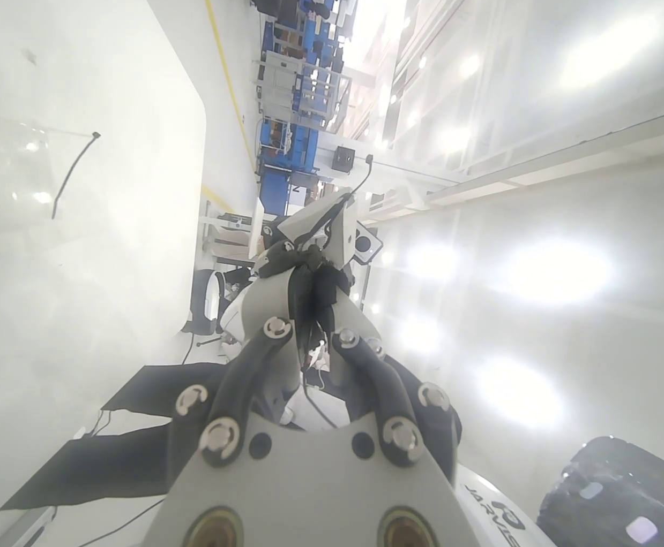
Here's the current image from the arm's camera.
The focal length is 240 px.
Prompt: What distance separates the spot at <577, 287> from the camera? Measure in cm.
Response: 458 cm.

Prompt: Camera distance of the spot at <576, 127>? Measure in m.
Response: 4.80 m.

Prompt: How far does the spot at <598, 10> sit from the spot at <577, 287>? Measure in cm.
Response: 503 cm.

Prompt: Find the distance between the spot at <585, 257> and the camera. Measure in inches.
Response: 178 in.

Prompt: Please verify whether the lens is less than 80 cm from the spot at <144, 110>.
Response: Yes.

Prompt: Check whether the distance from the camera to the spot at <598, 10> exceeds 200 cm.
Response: Yes.

